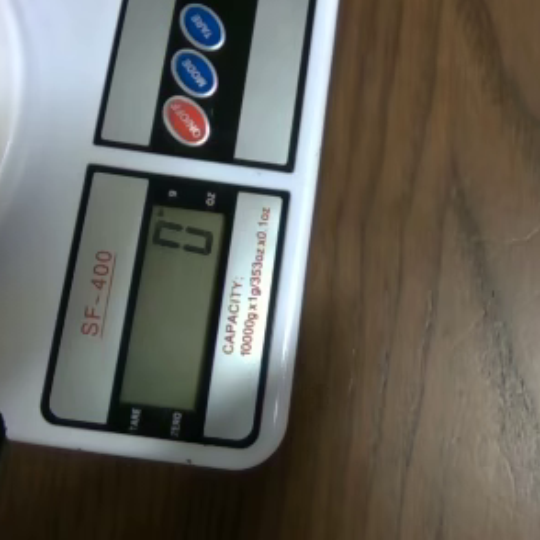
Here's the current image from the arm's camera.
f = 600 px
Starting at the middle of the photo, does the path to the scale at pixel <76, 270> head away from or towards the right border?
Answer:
Away from.
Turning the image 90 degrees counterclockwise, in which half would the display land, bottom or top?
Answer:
Bottom.
